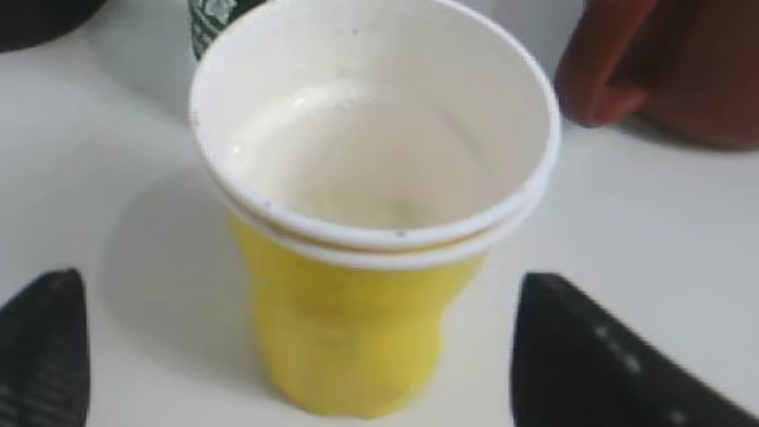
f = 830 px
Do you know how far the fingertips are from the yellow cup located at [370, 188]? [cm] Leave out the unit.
7.9

